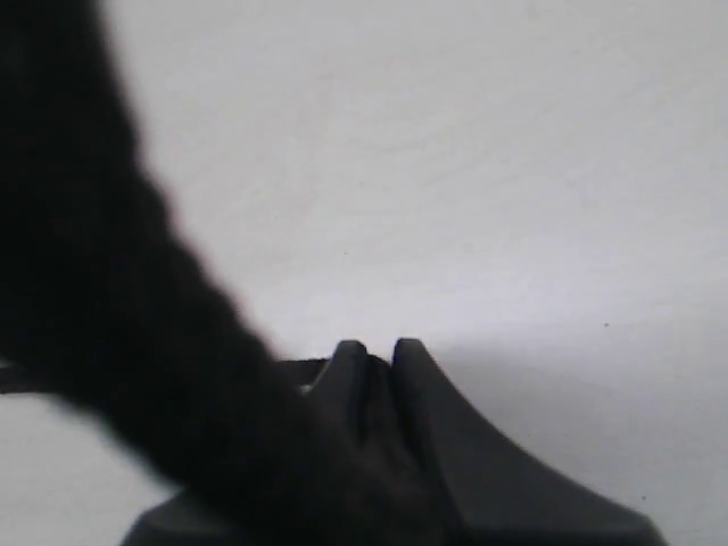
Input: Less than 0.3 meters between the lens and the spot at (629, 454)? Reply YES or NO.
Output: YES
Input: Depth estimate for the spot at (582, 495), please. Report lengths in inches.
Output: Maybe 2.4 inches.
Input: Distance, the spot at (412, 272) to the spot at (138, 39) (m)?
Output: They're about 0.129 meters apart.
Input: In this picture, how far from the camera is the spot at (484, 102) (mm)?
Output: About 166 millimeters from the camera.
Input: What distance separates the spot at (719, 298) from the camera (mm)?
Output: I'd estimate 141 millimeters.
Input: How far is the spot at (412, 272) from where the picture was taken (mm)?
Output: Roughly 158 millimeters.
